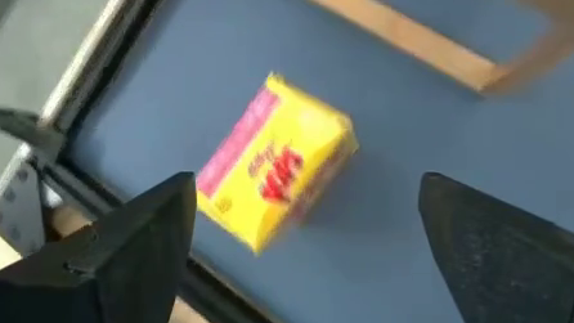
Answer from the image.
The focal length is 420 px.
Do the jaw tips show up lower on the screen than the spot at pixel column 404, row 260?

no

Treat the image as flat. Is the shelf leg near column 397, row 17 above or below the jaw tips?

above

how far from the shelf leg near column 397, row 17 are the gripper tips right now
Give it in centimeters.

20.1 cm

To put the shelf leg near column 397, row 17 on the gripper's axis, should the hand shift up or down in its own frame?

up

